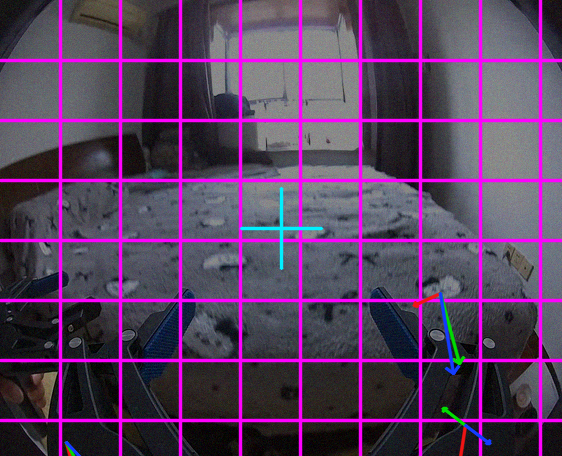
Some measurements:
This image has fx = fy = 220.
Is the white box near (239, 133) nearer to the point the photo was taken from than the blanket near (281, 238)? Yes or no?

No.

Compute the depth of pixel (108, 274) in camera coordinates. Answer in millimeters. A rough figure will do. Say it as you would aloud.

Three hundred eighty-five millimetres.

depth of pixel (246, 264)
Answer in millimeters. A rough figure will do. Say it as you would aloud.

Four hundred twenty millimetres.

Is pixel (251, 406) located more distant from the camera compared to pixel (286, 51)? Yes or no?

No.

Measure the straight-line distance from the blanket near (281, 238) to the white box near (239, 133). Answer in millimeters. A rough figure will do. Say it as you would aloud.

One thousand five hundred eighty-nine millimetres.

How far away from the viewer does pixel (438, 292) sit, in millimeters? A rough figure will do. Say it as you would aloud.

Two hundred seventy-six millimetres.

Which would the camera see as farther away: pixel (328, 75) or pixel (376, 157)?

Pixel (328, 75).

